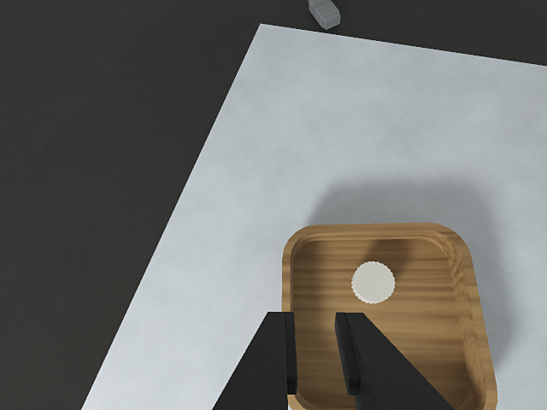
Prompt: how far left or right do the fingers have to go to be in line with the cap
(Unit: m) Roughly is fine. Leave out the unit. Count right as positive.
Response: 0.05

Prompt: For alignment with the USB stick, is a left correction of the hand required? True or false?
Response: false

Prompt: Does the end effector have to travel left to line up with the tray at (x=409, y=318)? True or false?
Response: false

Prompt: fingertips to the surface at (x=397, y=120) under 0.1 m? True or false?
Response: false

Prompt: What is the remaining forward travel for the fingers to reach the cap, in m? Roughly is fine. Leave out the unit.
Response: 0.09

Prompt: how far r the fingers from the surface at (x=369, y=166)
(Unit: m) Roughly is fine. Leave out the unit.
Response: 0.18

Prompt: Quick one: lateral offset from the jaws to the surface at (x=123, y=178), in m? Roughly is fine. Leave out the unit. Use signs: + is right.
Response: -0.14

